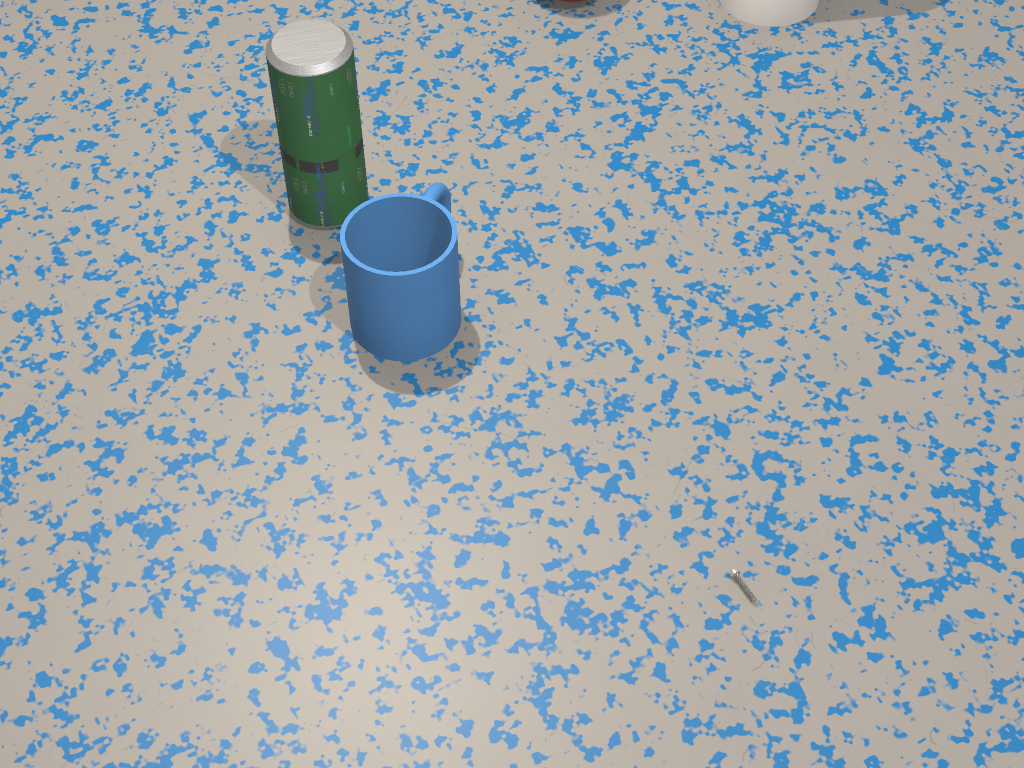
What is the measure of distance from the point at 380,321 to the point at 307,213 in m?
0.127

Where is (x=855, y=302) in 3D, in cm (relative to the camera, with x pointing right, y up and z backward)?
(21.6, 5.1, -103.1)

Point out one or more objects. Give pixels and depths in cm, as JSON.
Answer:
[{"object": "can", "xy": [318, 120], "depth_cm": 100.3}]

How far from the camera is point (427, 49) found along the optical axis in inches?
47.14

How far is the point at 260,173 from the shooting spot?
1.112m

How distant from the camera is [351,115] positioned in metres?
1.016

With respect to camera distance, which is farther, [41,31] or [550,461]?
[41,31]

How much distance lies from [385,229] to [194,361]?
0.142m

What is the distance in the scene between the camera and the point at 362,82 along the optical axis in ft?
3.850

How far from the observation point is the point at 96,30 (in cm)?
121.5

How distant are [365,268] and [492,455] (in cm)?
13.1

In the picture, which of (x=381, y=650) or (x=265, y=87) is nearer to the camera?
(x=381, y=650)

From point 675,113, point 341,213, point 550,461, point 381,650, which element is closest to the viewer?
point 381,650

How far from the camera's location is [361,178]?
1.061m

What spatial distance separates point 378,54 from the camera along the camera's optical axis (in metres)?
1.194

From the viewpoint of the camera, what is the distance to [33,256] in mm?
1063

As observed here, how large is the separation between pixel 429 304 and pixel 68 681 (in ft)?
0.969

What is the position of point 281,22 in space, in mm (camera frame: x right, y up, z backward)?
(-171, 269, -1219)
